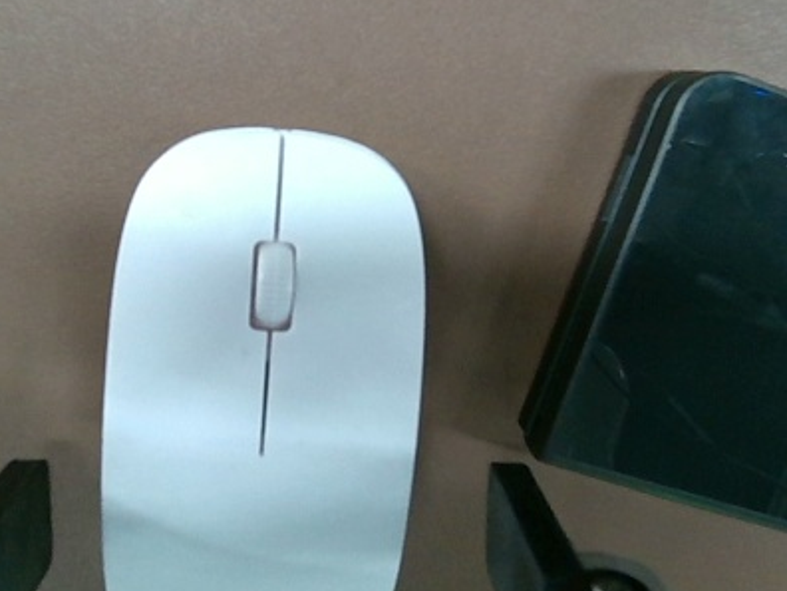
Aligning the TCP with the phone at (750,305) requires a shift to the right.
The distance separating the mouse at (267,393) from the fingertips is 2.9 centimeters.
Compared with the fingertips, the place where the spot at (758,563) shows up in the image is lower.
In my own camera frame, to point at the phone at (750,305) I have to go up.
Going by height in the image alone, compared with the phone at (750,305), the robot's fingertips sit lower.
